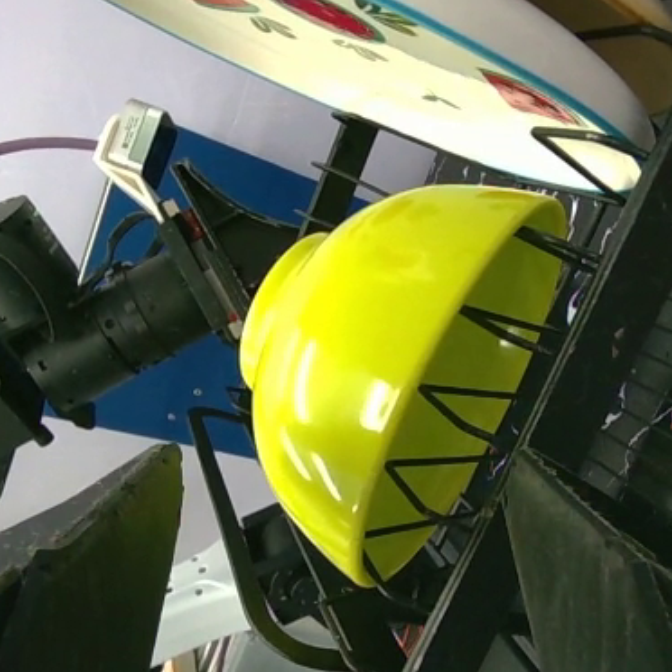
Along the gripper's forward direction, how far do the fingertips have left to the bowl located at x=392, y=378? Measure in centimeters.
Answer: 1.5cm
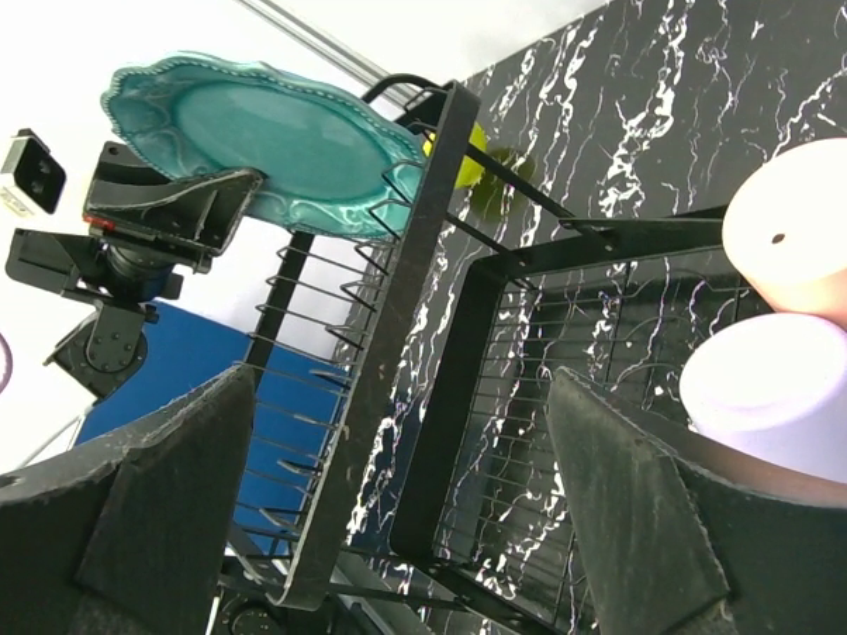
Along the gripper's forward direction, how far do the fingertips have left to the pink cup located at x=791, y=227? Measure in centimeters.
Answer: 7.3cm
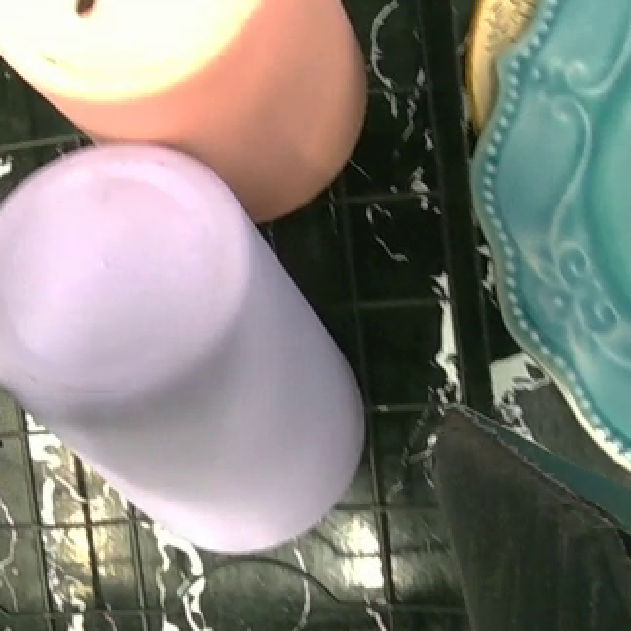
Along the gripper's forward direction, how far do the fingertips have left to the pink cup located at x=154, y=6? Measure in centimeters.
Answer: 4.7cm
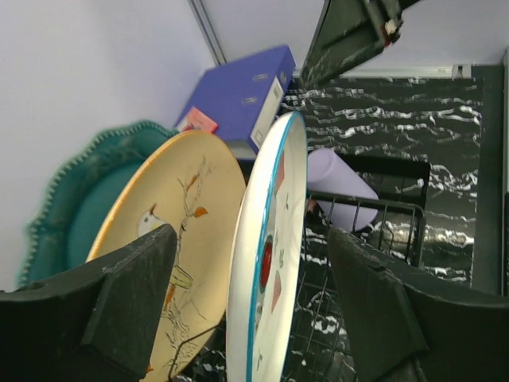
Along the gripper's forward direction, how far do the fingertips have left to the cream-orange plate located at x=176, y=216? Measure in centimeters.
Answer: 6.6cm
